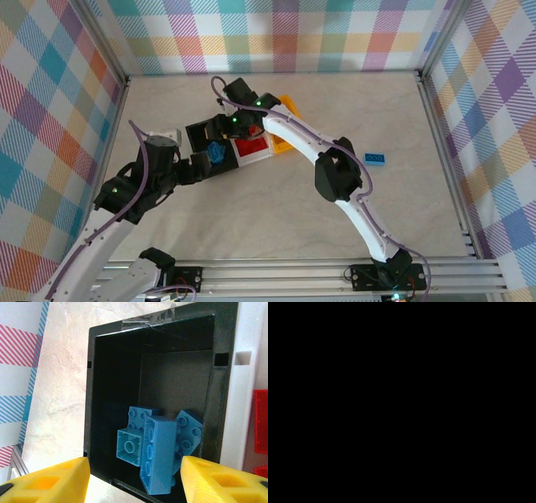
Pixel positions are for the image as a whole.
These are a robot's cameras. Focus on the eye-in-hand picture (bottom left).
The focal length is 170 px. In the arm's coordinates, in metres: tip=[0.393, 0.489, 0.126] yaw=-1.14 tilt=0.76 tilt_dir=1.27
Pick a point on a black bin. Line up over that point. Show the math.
Black bin: at (90, 407)
Going straight down, the gripper lands at: (174, 444)
Offset right in the picture ≈ -0.073 m
Offset up in the picture ≈ 0.033 m
Picture right, in the arm's axes = (cos(yaw), sin(yaw)) = (cos(-1.14), sin(-1.14)) = (0.418, -0.909)
Picture up, in the arm's axes = (-sin(yaw), cos(yaw)) = (0.909, 0.418)
Move = offset right * picture right + offset up * picture up = -0.073 * (0.418, -0.909) + 0.033 * (0.909, 0.418) = (-0.001, 0.080) m
Target = tip + move = (0.393, 0.489) + (-0.001, 0.080) = (0.392, 0.569) m
Distance to move = sqrt((-0.001)^2 + 0.080^2) = 0.080 m
Lined up to begin with (within 0.02 m)? 0.080 >= 0.02, so no
